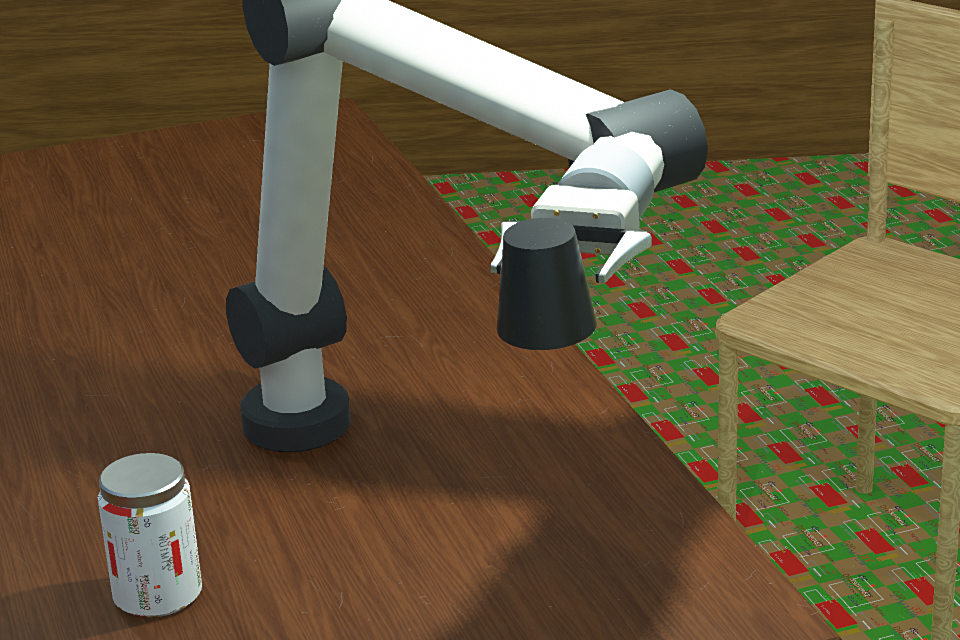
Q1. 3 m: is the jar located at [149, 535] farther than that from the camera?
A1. No.

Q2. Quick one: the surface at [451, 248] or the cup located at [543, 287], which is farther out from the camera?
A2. The surface at [451, 248].

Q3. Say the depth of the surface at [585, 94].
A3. Roughly 1.78 m.

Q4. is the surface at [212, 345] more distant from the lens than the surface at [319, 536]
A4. Yes.

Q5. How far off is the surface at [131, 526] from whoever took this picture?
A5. Roughly 1.76 m.

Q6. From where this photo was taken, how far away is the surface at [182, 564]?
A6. Roughly 1.79 m.

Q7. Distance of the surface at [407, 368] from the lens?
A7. Roughly 2.22 m.

